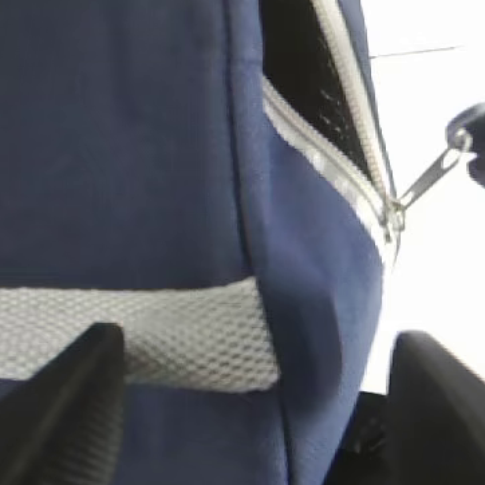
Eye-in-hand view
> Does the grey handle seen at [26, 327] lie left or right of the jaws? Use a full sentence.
To line up with the grey handle seen at [26, 327], the gripper must shift left.
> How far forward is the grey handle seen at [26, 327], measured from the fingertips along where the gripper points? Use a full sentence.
The along-axis distance from the fingertips to the grey handle seen at [26, 327] works out to 0.009 metres.
